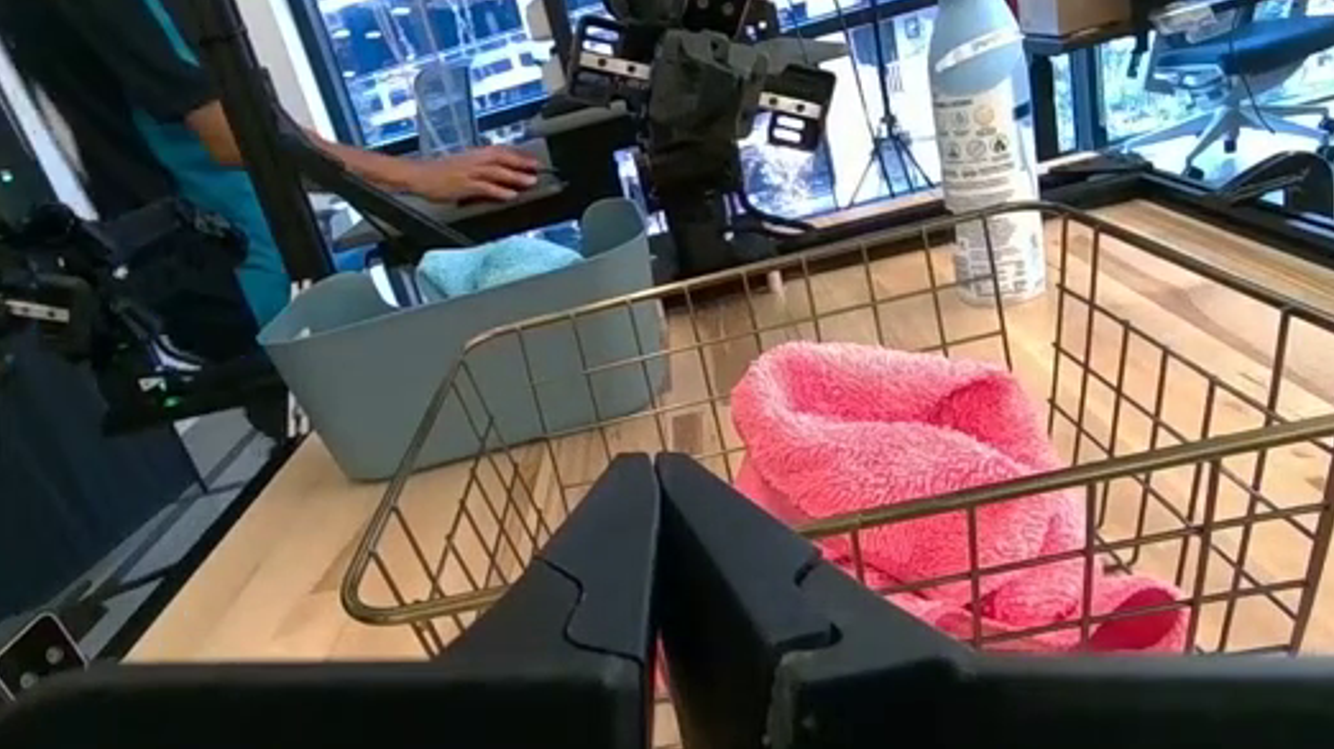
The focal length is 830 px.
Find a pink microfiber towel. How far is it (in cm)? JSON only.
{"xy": [882, 400], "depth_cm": 30.5}
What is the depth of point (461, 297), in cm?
51.6
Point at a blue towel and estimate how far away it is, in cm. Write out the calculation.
Pixel: (474, 269)
Edge pixels: (421, 278), (574, 251)
Size in the image = sqrt((574 - 421)^2 + (278 - 251)^2) = 155 px
Actual size ≈ 10.5 cm
Distance from the camera = focal length * actual size / size in the image = 830 * 10.5 / 155 = 56.2 cm
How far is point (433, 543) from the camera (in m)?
0.483
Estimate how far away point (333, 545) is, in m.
0.513
